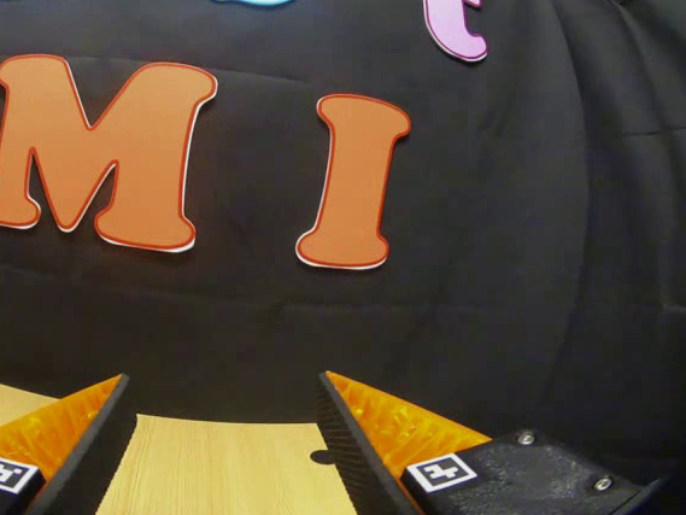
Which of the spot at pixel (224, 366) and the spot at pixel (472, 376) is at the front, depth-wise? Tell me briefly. The spot at pixel (224, 366) is in front.
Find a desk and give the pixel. (230, 499)
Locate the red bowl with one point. No red bowl in view, so I can't say.
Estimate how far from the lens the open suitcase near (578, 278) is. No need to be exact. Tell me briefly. This photo doesn't show any open suitcase.
